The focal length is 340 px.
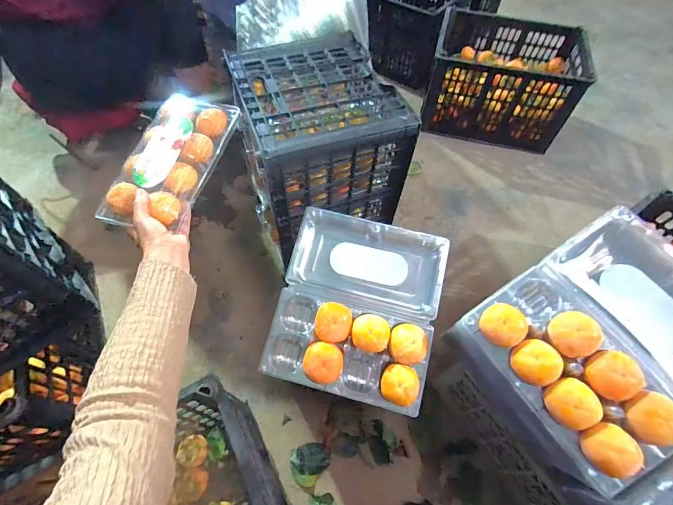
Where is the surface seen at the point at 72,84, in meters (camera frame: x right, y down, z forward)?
(-0.842, -0.538, 1.065)

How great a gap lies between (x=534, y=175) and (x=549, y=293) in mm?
860

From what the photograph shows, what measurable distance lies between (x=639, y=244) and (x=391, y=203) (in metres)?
0.45

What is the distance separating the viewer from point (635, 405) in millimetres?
421

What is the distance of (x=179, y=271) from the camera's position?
44.7cm

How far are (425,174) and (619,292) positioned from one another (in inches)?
32.89

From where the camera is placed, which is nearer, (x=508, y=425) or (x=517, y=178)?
(x=508, y=425)

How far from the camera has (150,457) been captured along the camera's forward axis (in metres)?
0.28

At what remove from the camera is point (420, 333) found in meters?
0.52

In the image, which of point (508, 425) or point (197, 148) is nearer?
point (197, 148)

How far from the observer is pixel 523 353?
449 millimetres

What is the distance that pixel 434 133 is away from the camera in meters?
1.34

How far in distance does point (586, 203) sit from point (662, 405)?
992 millimetres

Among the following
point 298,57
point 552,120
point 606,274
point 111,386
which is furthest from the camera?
point 552,120

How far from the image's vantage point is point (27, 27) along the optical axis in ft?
3.00

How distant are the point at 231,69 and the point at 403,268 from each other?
52.6 centimetres

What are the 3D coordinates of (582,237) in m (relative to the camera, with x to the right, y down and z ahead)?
(0.369, -0.023, 0.502)

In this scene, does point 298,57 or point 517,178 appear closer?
point 298,57

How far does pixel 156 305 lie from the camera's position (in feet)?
1.31

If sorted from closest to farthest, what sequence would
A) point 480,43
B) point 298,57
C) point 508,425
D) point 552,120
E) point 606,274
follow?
point 606,274
point 508,425
point 298,57
point 552,120
point 480,43

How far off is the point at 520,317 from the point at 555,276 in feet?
0.29

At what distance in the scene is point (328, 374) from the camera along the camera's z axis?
20.40 inches

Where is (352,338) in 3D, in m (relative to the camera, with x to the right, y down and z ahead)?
(0.026, 0.137, 0.536)
